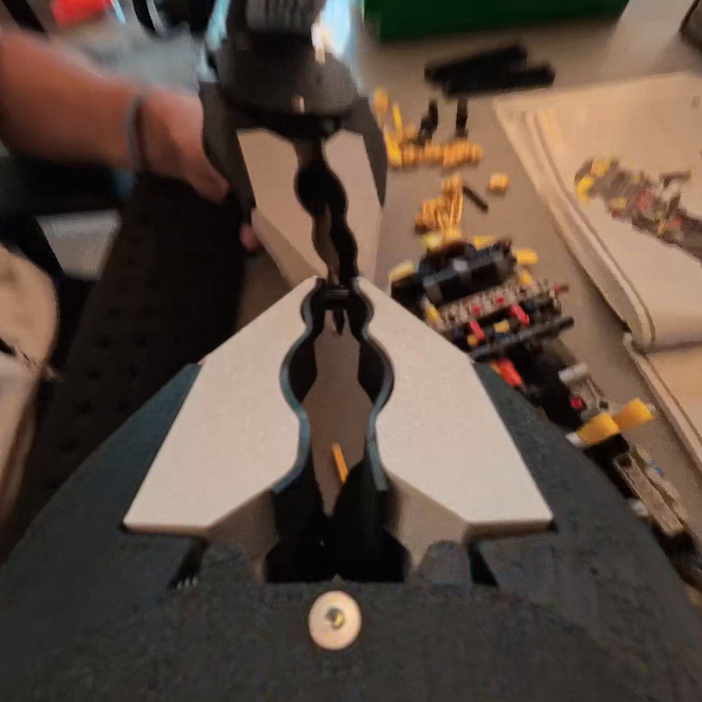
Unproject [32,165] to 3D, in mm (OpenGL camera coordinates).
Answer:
(-315, 184, -402)

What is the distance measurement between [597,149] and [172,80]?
1.86 m

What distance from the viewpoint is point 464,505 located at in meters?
0.07

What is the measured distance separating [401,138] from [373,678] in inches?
15.15

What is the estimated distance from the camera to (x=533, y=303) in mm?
253

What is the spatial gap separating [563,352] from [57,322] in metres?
0.37

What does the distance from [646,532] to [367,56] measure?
505 millimetres

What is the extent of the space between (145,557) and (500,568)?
0.05m

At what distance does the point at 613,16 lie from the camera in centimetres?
44.8

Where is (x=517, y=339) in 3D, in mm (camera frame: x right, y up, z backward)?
(86, 7, -225)

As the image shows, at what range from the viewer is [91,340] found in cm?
26.3

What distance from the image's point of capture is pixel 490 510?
68mm

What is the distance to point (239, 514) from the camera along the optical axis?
66 millimetres

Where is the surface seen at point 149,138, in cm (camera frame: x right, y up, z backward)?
(-14.8, 15.6, -30.0)

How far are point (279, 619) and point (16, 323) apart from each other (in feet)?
1.17

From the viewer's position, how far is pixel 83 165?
0.40 meters

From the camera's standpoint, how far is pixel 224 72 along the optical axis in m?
0.19

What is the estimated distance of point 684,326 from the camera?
25.1 cm
